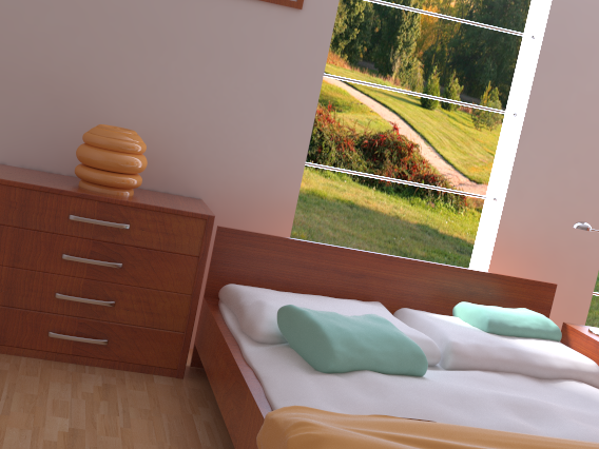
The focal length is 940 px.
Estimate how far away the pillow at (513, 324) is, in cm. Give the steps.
Endpoints: (454, 315), (558, 327)
True size ~ 39.8 cm
Apparent size = sqrt((558 - 454)**2 + (327 - 315)**2) = 105 px
Depth = focal length * true size / apparent size = 940 * 39.8 / 105 = 356.3 cm
